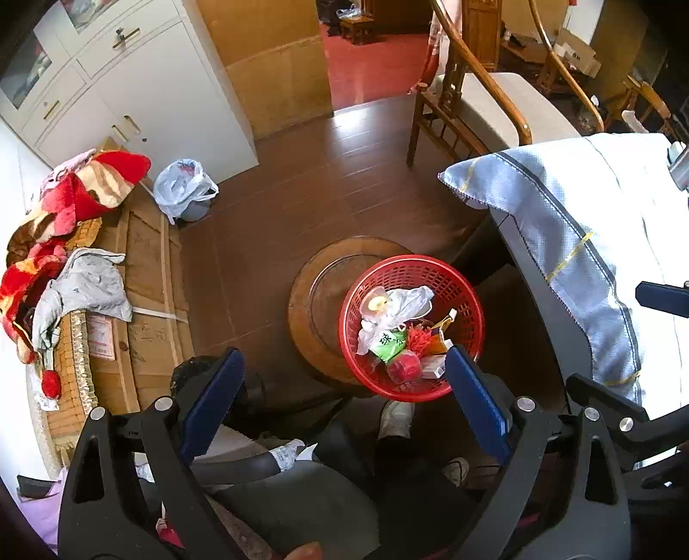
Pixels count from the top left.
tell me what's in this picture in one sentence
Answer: a room with a dark brown floor seen from above, with a red plastic basket of small items on a round wooden stool, a table with a light blue cloth on the right, a white cabinet and a pile of fabrics on the left, and black and blue gripper arms in front.
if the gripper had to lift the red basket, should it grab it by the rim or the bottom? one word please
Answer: rim
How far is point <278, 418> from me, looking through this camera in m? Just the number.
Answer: 0.827
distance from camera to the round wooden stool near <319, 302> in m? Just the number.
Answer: 0.554
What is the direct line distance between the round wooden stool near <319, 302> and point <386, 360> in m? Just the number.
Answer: 0.207
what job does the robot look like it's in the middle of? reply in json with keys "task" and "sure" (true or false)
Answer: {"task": "sorting or picking up small items in a basket", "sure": false}
